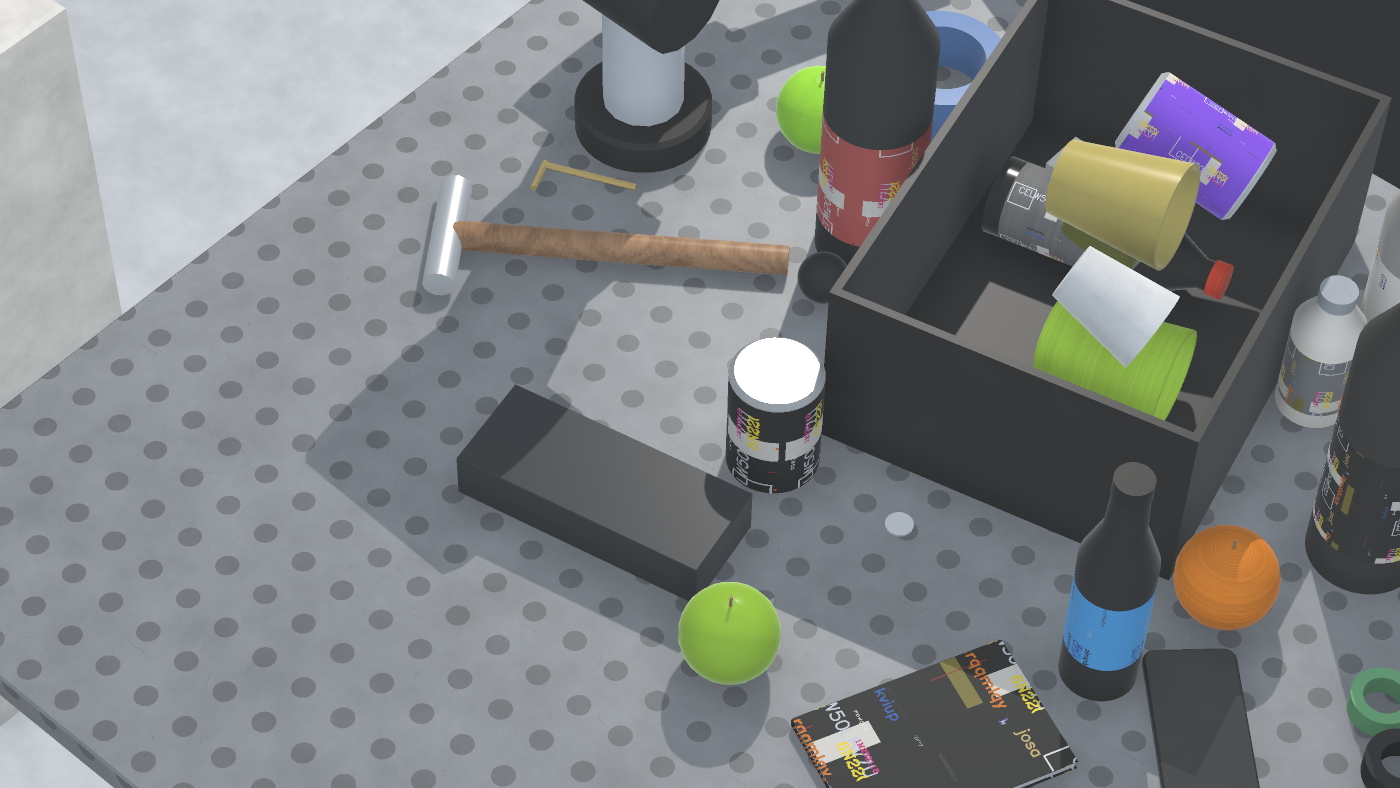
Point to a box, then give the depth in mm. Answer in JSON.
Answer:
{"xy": [604, 493], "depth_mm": 2493}

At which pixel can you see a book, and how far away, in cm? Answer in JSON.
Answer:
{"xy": [939, 730], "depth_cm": 240.2}

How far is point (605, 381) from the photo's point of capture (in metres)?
2.620

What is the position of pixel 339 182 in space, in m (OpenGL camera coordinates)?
(-0.304, 0.178, -2.753)

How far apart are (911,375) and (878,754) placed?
0.965ft

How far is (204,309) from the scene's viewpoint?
8.731 ft

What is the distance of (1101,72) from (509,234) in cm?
51.2

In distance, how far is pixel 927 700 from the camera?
95.22 inches

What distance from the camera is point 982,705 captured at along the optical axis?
2417 mm

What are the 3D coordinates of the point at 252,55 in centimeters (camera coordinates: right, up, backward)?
(-55.1, 41.7, -402.3)

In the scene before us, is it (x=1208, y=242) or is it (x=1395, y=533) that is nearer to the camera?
(x=1395, y=533)

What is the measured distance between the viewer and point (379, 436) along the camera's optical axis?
2580mm

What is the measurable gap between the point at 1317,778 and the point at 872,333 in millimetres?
465

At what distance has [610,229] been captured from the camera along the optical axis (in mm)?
2724

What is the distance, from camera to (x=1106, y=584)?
7.627 feet

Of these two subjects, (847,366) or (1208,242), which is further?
(1208,242)

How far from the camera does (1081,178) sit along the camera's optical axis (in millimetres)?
2529

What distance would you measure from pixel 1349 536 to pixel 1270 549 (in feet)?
0.201

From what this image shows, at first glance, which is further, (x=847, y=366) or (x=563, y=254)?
(x=563, y=254)
